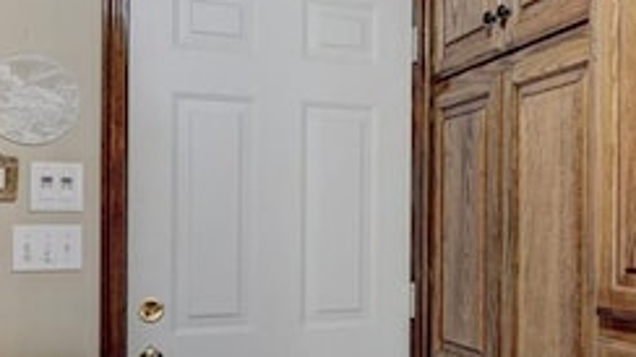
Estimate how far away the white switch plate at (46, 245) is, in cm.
190.5
